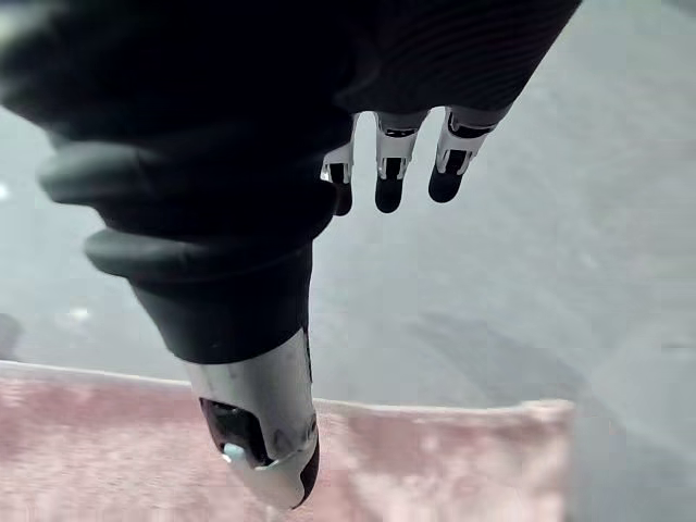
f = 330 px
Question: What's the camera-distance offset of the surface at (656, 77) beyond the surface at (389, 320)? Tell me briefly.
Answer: Roughly 15.4 centimetres.

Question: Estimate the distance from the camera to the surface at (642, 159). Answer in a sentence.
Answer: I'd estimate 34.2 centimetres.

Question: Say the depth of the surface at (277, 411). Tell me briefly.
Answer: Around 7.0 centimetres.

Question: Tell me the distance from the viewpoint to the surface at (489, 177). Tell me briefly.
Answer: About 30.0 centimetres.

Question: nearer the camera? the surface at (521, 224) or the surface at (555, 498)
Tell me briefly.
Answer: Looks like the surface at (555, 498).

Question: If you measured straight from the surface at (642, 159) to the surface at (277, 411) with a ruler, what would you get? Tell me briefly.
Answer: Best guess: 45.3 centimetres.

